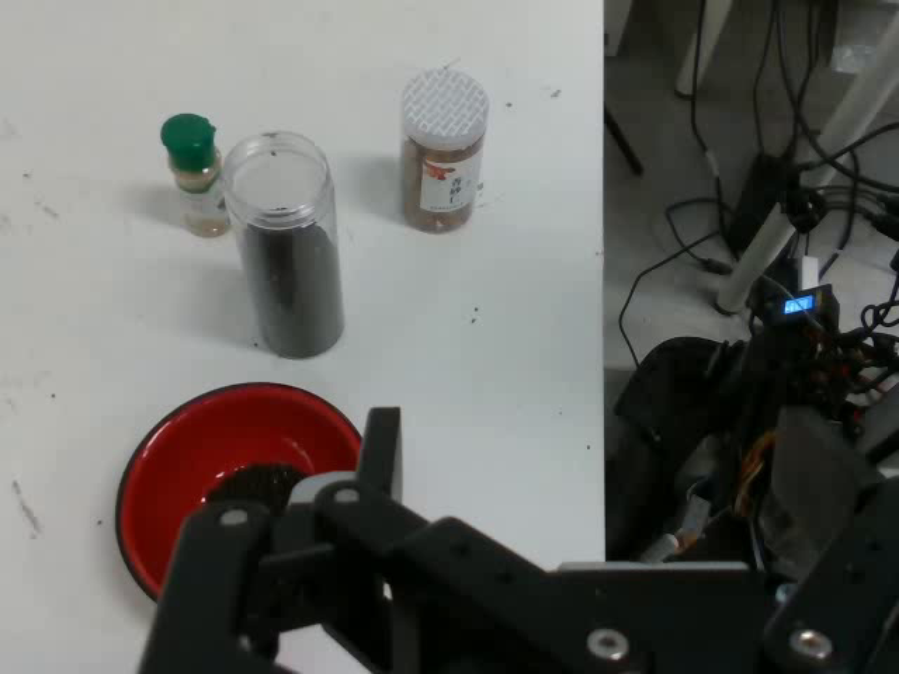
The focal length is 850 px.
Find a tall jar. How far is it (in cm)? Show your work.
Position in the image: (284, 246)
Endpoints: (241, 249), (337, 240)
Span in the image = sqrt((337 - 241)^2 + (249 - 240)^2) = 96 px
Real span: about 6.0 cm
Distance = focal length * real span / span in the image = 850 * 6.0 / 96 = 53.1 cm
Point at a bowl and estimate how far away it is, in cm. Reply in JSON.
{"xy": [231, 476], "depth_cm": 57.9}
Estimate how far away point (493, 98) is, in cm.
77.2
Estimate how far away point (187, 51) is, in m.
0.773
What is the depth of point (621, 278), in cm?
135.0
